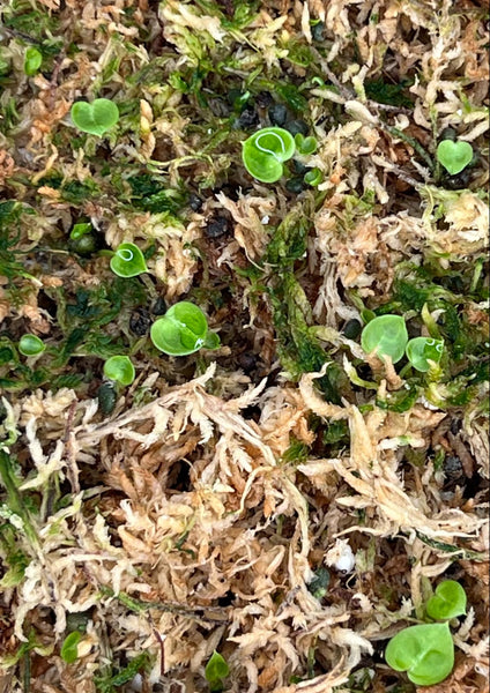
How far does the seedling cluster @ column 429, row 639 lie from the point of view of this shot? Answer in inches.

It's 7.0 inches away.

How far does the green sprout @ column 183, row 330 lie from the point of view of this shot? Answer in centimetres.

I'd estimate 18.7 centimetres.

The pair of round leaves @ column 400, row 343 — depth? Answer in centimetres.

Looks like 18.3 centimetres.

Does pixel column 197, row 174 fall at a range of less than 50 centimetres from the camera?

Yes

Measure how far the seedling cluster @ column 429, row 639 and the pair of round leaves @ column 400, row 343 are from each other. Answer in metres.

I get 0.046 metres.

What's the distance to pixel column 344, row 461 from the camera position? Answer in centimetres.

Approximately 18.5 centimetres.

